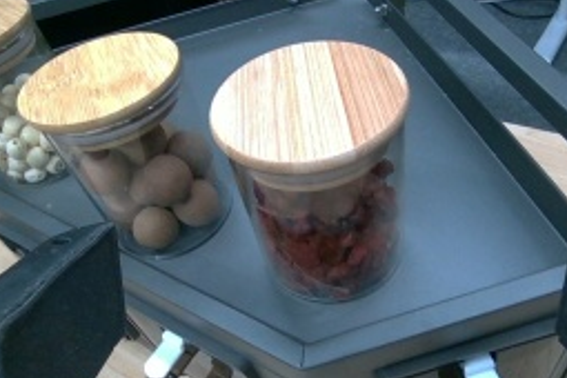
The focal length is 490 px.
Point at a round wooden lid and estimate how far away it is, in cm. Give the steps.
Position in the image: (103, 81)
Endpoints: (20, 113), (178, 54)
Apparent size = √((178 − 20)² + (113 − 54)²) = 169 px
Actual size ≈ 6.3 cm
Depth = focal length × actual size ÷ apparent size = 490 × 6.3 ÷ 169 = 18.3 cm
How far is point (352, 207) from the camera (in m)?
0.16
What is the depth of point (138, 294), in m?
0.21
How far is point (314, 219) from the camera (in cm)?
16.2
